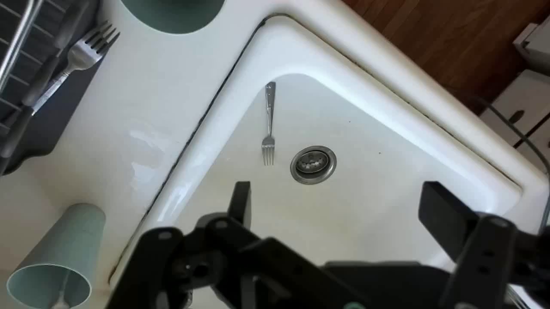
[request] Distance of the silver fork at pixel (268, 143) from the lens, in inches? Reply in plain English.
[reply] Along the camera's viewing axis, the silver fork at pixel (268, 143) is 27.1 in out.
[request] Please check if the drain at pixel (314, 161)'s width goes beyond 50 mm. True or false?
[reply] true
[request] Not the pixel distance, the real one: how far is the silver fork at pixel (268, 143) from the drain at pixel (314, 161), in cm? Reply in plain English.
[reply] The 3D distance between the silver fork at pixel (268, 143) and the drain at pixel (314, 161) comes to 12.8 cm.
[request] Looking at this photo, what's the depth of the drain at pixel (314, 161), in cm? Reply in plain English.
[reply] The camera is separated from the drain at pixel (314, 161) by 74.6 cm.
